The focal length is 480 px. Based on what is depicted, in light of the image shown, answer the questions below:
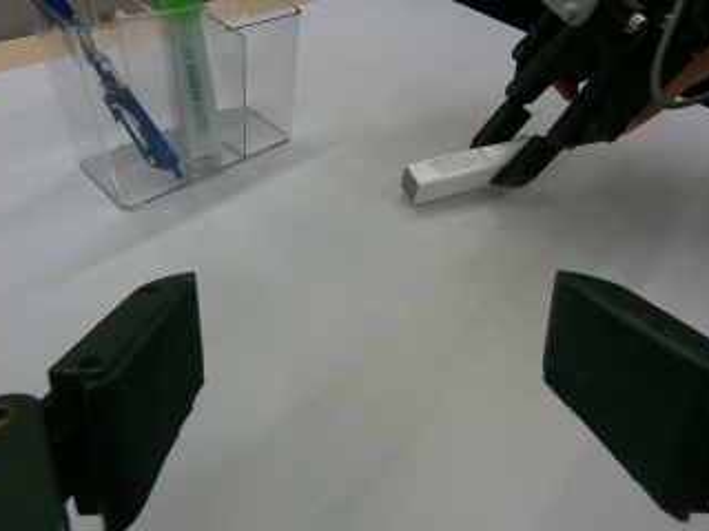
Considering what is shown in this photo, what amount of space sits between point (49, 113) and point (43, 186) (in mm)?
81

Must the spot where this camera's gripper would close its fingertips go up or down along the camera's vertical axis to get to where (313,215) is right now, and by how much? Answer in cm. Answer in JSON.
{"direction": "up", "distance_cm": 3.7}

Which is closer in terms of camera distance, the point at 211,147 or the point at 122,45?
the point at 122,45

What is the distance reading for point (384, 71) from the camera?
428 millimetres

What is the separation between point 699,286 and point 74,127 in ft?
1.217

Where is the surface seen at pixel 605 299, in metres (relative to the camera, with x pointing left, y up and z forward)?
(-0.043, -0.006, 0.085)

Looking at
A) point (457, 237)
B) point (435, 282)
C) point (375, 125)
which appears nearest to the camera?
point (435, 282)

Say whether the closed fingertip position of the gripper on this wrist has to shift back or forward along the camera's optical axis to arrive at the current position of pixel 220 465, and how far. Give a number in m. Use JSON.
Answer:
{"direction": "forward", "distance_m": 0.068}

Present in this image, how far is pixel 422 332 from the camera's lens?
239 mm

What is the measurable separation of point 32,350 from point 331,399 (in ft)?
0.428

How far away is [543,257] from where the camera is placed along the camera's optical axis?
29.0 cm

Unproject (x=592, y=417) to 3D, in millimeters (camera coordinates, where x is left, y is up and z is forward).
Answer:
(-43, -28, 88)

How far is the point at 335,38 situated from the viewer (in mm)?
462

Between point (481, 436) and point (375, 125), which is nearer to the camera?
point (481, 436)

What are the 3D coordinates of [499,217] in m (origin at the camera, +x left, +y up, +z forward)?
(-0.092, 0.030, 0.310)

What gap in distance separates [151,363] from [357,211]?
0.751ft

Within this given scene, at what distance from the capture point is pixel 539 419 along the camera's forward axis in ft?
0.711

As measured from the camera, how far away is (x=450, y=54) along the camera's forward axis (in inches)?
18.75

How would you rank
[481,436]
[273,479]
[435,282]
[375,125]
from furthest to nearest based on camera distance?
[375,125]
[435,282]
[481,436]
[273,479]

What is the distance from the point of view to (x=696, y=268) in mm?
306

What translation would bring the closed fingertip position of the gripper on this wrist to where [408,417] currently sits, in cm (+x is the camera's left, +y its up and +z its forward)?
(-1.8, -5.8, 9.4)

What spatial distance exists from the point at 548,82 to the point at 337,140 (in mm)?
140

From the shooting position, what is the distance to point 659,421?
74 mm

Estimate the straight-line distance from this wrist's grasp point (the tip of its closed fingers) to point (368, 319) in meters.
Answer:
0.128

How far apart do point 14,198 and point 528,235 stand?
0.989 ft

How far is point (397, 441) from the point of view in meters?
0.199

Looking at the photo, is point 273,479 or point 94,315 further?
point 94,315
